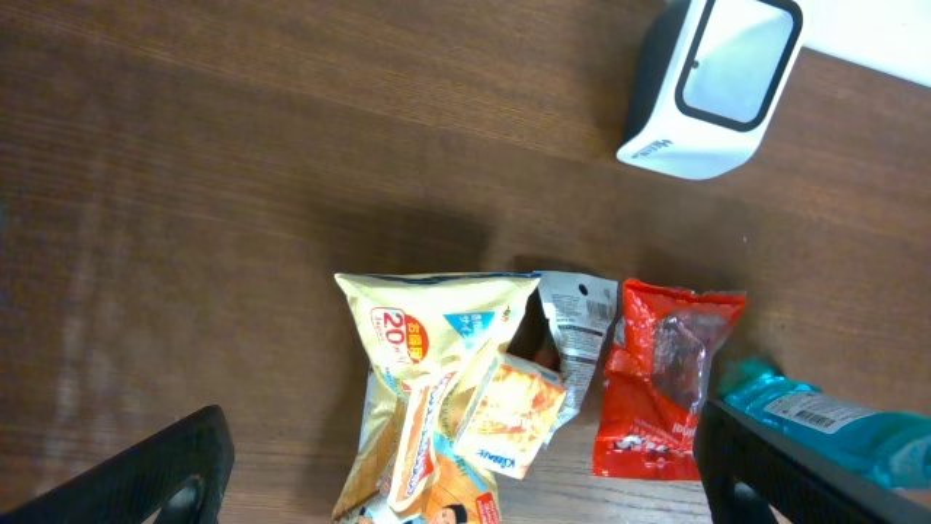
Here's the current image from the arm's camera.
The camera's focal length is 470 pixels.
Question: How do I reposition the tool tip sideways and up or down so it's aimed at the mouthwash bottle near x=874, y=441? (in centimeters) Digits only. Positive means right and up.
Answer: (25.3, -15.4)

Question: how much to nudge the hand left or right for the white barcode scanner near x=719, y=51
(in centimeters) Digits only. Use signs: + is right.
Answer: 17.1

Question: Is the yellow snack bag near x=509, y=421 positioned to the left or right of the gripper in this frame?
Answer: right

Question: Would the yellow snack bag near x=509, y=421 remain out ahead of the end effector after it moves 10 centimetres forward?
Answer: yes

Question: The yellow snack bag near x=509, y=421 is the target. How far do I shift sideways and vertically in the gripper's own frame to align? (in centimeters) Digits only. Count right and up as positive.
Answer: (2.9, -15.9)

